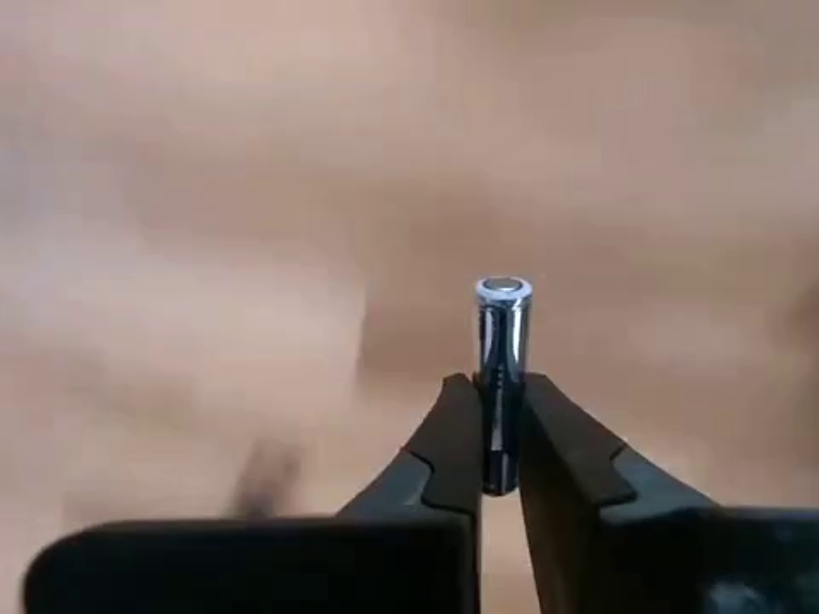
### The silver-and-black battery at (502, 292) within 1.1 centimeters of the fingers' ends?
No.

